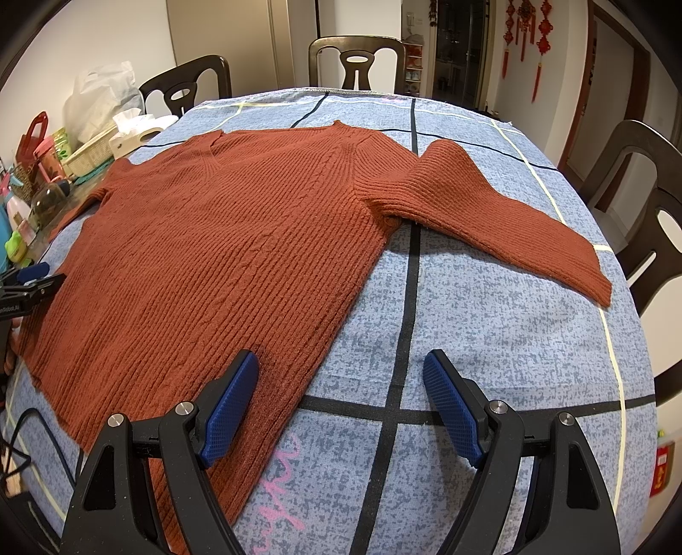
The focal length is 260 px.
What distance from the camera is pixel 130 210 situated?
0.21 metres

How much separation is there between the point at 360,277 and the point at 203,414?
103mm

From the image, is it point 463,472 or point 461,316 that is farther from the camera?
point 461,316

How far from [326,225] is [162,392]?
0.449 feet

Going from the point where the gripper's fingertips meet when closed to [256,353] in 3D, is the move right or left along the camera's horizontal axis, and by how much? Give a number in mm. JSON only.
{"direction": "left", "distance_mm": 39}

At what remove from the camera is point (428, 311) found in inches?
5.21

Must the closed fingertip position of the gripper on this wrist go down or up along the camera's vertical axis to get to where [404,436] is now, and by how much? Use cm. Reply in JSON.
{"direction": "down", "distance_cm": 2.6}

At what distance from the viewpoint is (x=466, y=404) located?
0.243 feet

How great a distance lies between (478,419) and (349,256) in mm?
109

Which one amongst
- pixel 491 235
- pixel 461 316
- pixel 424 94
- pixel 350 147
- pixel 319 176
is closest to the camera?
pixel 461 316

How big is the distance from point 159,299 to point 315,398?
11.2 centimetres

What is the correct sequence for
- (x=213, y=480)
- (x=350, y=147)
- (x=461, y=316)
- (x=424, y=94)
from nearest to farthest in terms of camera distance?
(x=213, y=480) < (x=461, y=316) < (x=350, y=147) < (x=424, y=94)

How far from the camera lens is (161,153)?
303 mm

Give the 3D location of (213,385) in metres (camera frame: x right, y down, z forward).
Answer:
(-0.046, 0.036, 0.084)

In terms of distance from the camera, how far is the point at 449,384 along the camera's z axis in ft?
0.28

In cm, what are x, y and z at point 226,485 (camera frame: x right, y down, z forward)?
(-4.7, 8.2, 7.9)

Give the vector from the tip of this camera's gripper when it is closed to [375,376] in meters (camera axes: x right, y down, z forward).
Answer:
(0.016, 0.004, -0.016)

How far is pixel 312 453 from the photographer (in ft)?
0.31

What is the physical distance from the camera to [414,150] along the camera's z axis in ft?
0.82

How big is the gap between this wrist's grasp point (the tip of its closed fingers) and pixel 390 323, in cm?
3.1

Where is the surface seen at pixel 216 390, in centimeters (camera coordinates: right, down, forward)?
(-4.3, 3.7, 8.1)

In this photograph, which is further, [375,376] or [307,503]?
[375,376]

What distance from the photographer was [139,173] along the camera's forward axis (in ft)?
0.85

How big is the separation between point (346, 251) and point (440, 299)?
0.06 metres

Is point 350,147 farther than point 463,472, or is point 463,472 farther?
point 350,147

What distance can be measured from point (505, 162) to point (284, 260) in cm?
28.7

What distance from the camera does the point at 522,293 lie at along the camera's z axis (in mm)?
134
